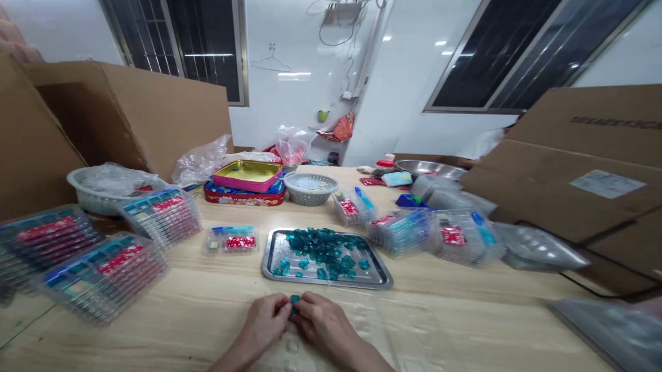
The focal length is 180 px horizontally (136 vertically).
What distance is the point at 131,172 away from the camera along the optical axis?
35.0 cm

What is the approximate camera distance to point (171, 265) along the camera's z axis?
0.349 m

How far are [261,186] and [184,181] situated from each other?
35.4 centimetres

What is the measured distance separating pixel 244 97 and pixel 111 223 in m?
1.904

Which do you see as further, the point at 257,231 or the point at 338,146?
the point at 338,146

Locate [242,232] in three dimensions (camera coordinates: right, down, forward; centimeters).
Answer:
(-26.0, 18.7, 47.6)

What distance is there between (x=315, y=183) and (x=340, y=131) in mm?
1264

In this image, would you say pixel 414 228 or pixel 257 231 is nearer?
pixel 257 231

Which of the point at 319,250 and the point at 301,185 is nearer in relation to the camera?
the point at 319,250

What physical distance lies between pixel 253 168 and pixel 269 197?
0.284m

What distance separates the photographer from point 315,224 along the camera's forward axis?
667 millimetres

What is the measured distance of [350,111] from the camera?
1.800 meters

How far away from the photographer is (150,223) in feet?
1.017

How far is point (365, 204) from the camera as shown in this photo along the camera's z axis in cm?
64.0

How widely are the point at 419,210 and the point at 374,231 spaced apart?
0.486 ft

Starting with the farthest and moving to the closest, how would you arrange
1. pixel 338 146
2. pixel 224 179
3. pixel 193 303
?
pixel 338 146 > pixel 224 179 > pixel 193 303

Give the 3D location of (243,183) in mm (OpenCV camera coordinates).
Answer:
(-326, -11, 602)

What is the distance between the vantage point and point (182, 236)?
42.4 centimetres

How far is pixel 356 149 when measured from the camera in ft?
6.553

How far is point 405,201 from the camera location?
87.4 centimetres

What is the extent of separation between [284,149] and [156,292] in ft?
2.760

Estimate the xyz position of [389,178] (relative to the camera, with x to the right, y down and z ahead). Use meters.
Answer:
(0.290, -0.056, 1.086)

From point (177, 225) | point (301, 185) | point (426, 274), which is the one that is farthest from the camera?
point (301, 185)
